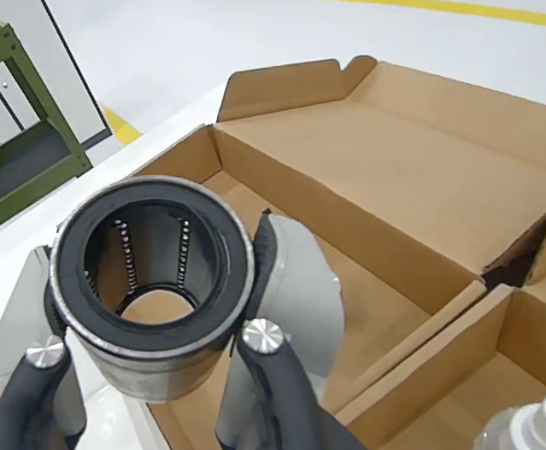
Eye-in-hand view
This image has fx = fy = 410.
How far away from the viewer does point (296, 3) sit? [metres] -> Depth: 2.609m.
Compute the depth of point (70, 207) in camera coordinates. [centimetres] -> The depth is 54.2cm.
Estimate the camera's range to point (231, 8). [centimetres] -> The depth is 286.1cm.
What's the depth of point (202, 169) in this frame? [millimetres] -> Its depth is about 491mm.
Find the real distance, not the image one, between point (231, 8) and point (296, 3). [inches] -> They're about 20.0in apart.
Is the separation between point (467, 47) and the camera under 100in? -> yep
